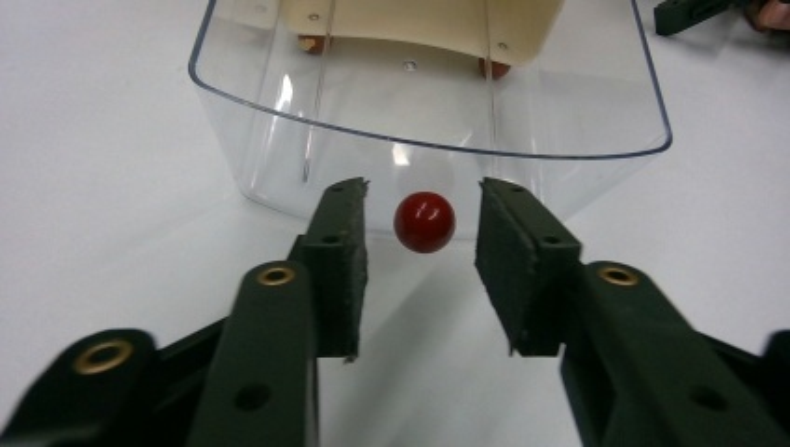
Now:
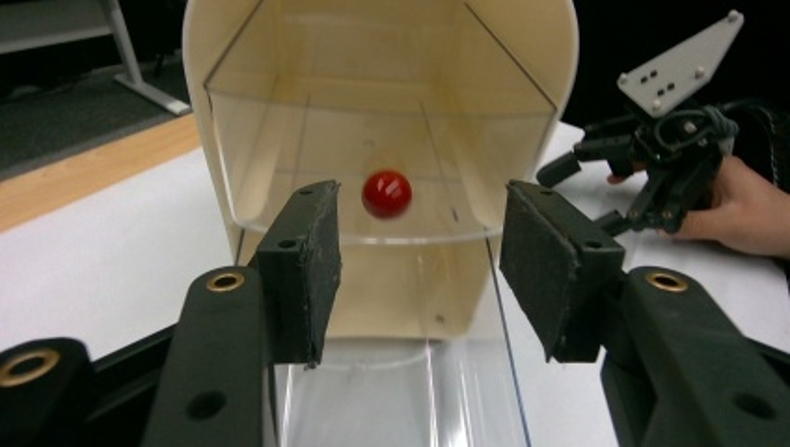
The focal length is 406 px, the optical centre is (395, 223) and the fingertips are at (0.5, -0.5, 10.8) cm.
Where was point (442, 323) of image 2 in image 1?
[506, 49]
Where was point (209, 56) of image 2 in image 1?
out of view
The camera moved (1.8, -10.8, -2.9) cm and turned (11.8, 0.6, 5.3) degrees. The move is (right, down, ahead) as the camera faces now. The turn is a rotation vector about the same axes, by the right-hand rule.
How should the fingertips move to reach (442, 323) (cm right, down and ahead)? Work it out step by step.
In image 1: (506, 49)
Lens distortion: small
With the camera's turn undone = (506, 49) rotated by (-11.8, -0.6, -5.3) degrees = (483, 133)
Shift in y = 133 - 323 = -190 px
Pixels from centre = 133 - 223 = -90 px
Depth = (focal length · move down - pixels from centre · move ahead) / shift = (406 · (-10.8) - (-90) · (-2.9)) / (-190) = (-4384.8 - 261) / (-190) = -4645.8 / (-190) = 24.5 cm
Right of the camera = (x - centre x) · depth / focal length = (442 - 395) · 24.5 / 406 = 2.8 cm
Down from the camera = (y - centre y) · depth / focal length = (323 - 223) · 24.5 / 406 = 6.0 cm
From the fingertips = (right, down, depth) - fingertips = (2.8, 6.0, 24.5) - (0.5, -0.5, 10.8) = (2.3, 6.5, 13.7) cm
Would closing now pinch that exact spot? no
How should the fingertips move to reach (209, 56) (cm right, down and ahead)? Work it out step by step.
In image 1: out of view, so can't triangulate
Estimated depth ≈ 13.5 cm
Right of the camera = (x - centre x) · depth / focal length = (209 - 395) · 13.5 / 406 = -6.2 cm
Down from the camera = (y - centre y) · depth / focal length = (56 - 223) · 13.5 / 406 = -5.6 cm
From the fingertips = (right, down, depth) - fingertips = (-6.2, -5.6, 13.5) - (0.5, -0.5, 10.8) = (-6.7, -5.1, 2.7) cm
Would closing now pinch that exact spot? no
